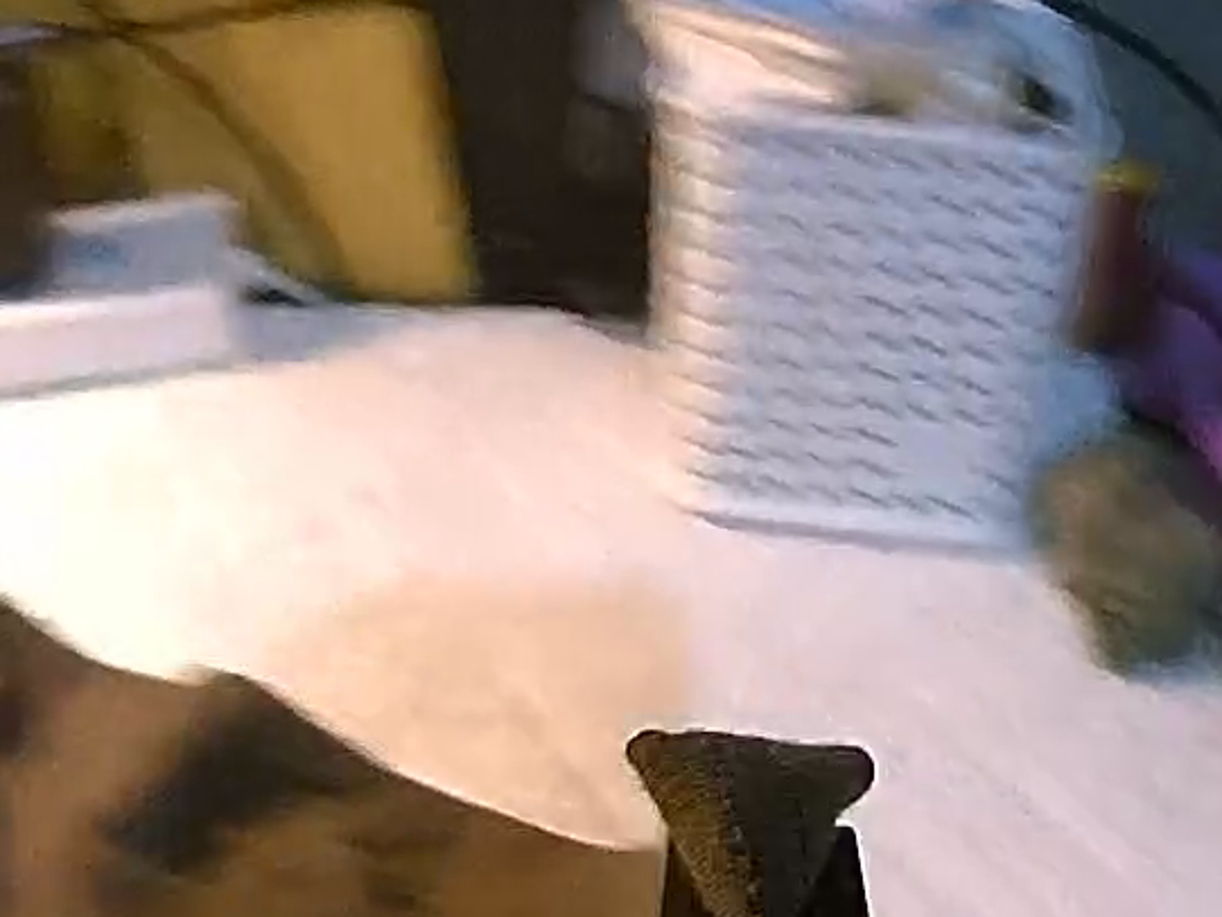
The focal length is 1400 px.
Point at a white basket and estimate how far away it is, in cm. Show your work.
Position in the image: (857, 285)
Edges: (653, 270), (1075, 277)
Apparent size = sqrt((1075 - 653)^2 + (277 - 270)^2) = 422 px
Actual size: about 9.7 cm
Depth = focal length * actual size / apparent size = 1400 * 9.7 / 422 = 32.2 cm
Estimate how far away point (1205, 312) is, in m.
0.37
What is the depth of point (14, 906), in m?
0.23
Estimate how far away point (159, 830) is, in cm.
25.0
